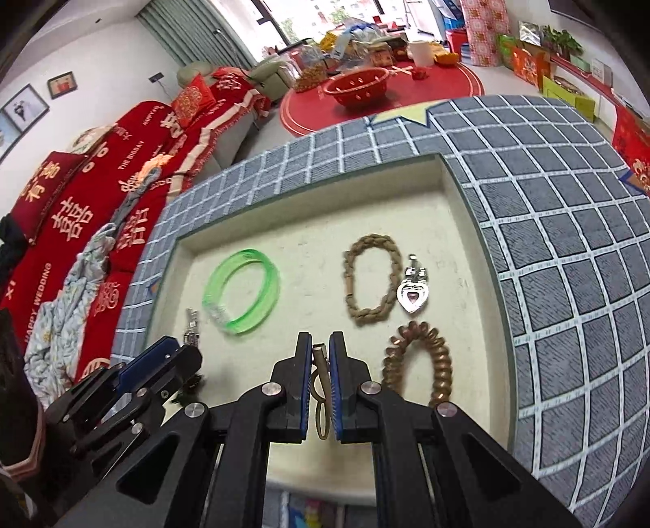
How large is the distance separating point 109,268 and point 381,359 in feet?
3.72

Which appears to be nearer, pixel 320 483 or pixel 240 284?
pixel 320 483

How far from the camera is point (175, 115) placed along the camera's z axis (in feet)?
5.18

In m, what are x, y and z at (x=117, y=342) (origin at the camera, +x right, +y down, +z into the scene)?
(-0.334, 0.121, 0.285)

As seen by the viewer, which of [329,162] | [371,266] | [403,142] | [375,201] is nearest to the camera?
[371,266]

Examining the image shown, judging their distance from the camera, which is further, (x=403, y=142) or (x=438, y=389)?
(x=403, y=142)

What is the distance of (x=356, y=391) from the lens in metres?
0.07

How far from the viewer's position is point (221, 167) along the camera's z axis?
131.9 centimetres

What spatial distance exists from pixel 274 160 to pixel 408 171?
0.21 metres

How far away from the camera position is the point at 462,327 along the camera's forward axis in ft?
0.42

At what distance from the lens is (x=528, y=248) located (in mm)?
131

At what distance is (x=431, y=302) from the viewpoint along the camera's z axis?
14.3 centimetres

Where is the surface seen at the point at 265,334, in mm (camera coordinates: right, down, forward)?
(-44, 52, 178)

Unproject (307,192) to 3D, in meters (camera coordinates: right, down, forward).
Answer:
(-0.015, -0.059, 0.202)

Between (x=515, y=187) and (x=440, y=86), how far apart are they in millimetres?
562

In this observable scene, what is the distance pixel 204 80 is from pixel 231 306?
2.23 m

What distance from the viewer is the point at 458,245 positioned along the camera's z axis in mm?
155

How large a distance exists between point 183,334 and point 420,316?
0.20m

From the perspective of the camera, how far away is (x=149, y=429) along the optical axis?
7.5cm

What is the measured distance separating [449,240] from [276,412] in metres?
0.15

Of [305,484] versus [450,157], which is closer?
[305,484]

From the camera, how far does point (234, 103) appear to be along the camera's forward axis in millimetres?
1474

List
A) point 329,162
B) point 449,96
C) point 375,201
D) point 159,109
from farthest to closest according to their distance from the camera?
point 159,109 → point 449,96 → point 329,162 → point 375,201
